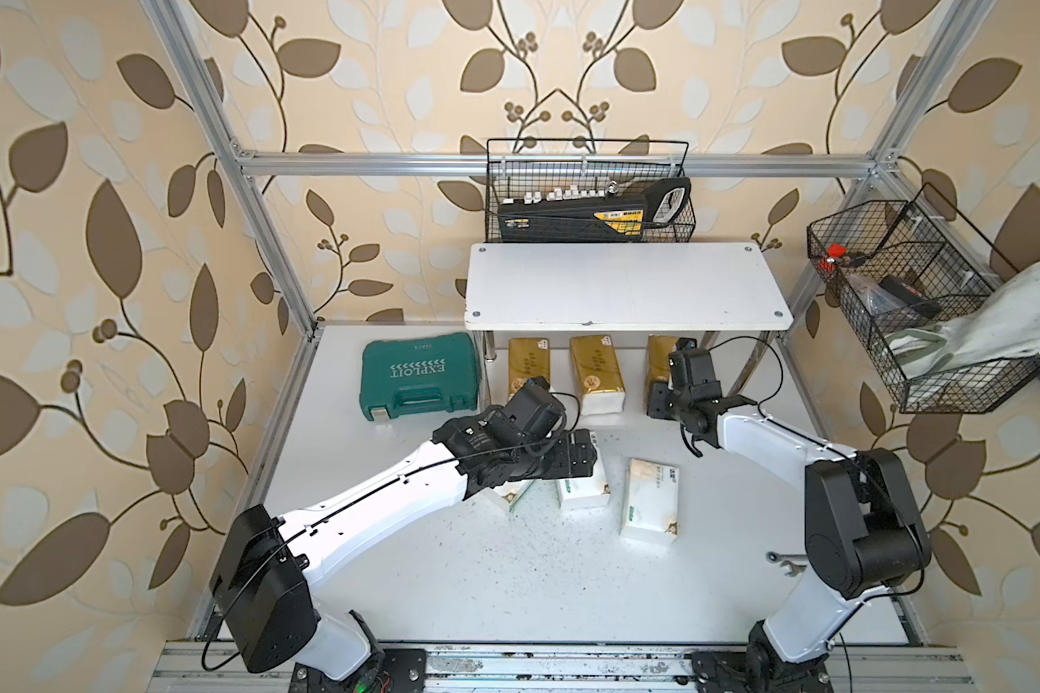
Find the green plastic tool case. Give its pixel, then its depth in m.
(403, 376), 1.066 m
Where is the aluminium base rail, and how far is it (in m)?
(552, 679), 0.767 m
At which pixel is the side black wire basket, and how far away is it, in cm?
(873, 267), 89.5 cm
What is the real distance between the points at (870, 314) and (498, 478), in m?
0.592
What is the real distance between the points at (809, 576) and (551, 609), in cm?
41.2
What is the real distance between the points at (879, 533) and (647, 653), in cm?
43.5
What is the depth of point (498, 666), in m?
0.769
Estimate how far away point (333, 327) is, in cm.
124.3
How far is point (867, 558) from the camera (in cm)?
47.6
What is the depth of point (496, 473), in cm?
55.9
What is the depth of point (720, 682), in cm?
74.4
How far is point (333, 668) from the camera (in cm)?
60.1
